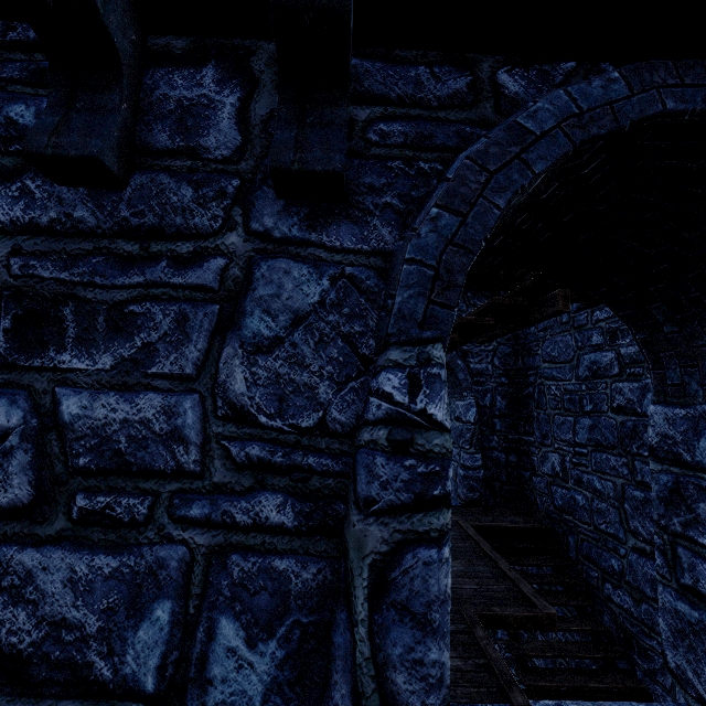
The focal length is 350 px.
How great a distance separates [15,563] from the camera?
56.0 inches

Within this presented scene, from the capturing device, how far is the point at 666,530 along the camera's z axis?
347 cm

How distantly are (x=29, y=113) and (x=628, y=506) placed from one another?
27.3 ft

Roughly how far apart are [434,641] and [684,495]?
3.51m

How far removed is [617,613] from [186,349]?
820 cm

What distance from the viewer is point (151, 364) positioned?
1537mm

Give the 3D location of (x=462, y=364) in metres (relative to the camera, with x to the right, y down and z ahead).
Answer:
(2.98, 0.31, 9.59)

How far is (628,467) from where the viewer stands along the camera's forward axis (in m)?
5.94

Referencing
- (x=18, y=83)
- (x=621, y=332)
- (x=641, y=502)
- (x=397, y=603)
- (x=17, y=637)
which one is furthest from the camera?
(x=621, y=332)

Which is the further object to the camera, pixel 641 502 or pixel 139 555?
pixel 641 502

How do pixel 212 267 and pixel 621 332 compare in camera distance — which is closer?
pixel 212 267

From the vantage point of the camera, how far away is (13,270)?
1568 millimetres

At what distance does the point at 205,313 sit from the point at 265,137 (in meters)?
0.90

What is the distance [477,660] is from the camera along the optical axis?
3678mm

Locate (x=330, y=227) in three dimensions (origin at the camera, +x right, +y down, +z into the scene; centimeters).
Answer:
(-11, -58, 164)

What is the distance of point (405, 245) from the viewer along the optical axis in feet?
5.15

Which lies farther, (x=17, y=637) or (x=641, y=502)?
(x=641, y=502)

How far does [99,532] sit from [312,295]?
4.34ft

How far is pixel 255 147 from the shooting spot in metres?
1.68

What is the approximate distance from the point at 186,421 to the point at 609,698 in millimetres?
7625

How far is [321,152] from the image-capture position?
4.87 feet

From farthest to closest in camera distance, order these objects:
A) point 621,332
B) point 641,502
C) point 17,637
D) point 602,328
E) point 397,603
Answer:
1. point 602,328
2. point 621,332
3. point 641,502
4. point 17,637
5. point 397,603

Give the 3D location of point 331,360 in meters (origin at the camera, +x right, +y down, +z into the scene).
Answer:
(-0.10, 0.03, 1.57)
